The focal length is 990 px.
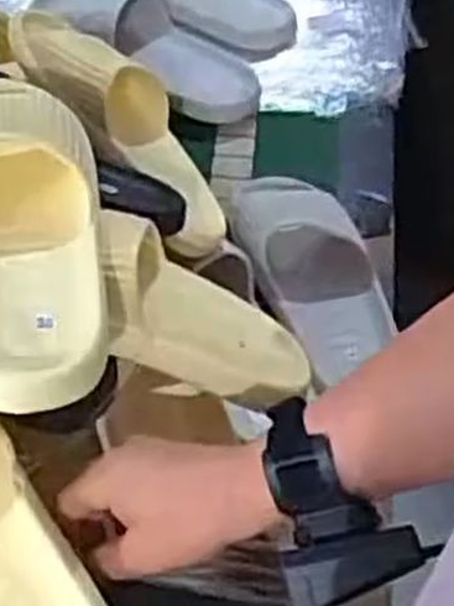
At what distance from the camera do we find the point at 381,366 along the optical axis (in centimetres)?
51.1

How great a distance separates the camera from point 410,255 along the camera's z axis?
4.917 ft

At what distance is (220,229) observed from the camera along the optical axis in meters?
0.807

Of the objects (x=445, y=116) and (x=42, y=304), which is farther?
(x=445, y=116)

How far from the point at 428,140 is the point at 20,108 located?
2.914 ft

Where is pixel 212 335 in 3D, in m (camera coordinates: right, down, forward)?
(-0.010, 0.021, 0.660)

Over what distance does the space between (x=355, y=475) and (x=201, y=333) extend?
0.575 feet

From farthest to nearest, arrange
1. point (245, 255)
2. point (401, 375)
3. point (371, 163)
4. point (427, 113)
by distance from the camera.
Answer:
point (427, 113) > point (371, 163) > point (245, 255) > point (401, 375)

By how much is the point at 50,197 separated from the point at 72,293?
0.269 ft

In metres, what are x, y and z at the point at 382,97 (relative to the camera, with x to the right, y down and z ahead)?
(0.167, -0.220, 1.054)

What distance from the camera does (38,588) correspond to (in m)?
0.546

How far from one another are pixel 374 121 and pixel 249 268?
29.3 cm

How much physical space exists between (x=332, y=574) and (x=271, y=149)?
558 millimetres

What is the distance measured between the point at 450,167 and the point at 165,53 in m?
0.540

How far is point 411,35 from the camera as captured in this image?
1.106 m

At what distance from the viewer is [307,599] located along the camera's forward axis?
0.527 meters

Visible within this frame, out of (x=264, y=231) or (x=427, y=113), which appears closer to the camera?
(x=264, y=231)

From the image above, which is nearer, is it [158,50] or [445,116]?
[158,50]

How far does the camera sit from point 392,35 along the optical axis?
3.627 ft

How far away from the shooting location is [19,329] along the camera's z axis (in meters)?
0.528

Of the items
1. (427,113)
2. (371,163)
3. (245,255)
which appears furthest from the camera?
(427,113)

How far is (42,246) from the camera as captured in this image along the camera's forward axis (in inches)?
22.14

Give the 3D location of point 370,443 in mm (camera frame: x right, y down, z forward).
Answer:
(70, 68, 511)
